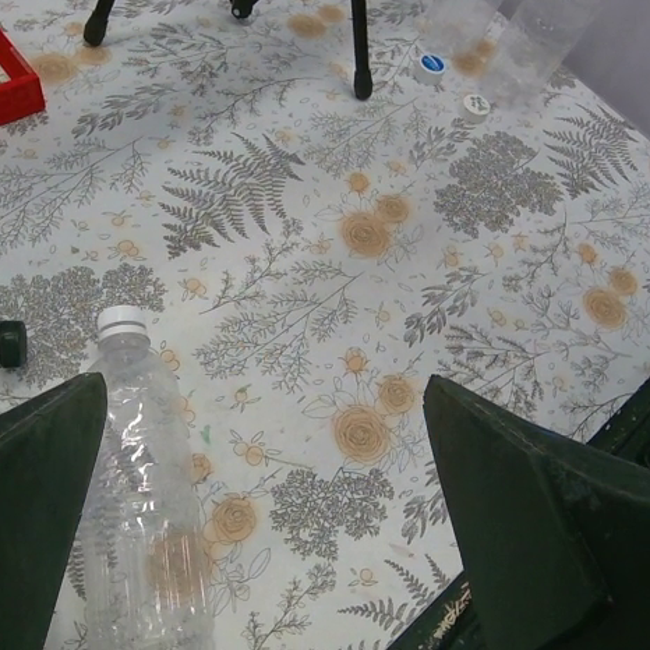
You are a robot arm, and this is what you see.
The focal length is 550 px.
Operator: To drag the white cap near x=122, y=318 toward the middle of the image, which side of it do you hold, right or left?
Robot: right
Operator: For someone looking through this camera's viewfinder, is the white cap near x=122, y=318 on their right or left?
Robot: left
